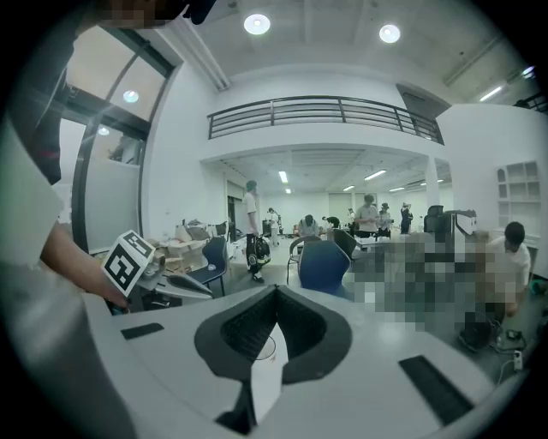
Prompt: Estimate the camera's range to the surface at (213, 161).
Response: roughly 318.4 cm

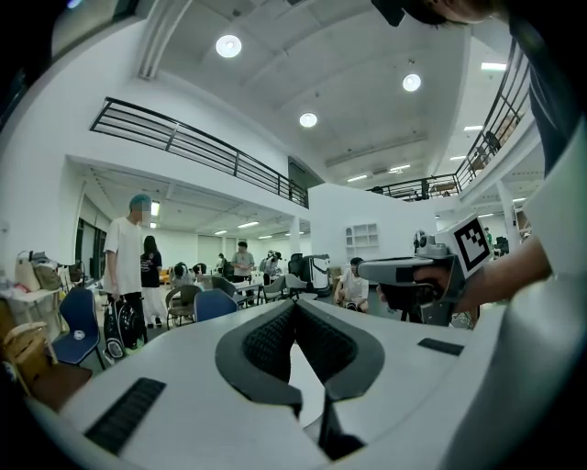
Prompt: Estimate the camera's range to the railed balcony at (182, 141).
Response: roughly 212.8 cm

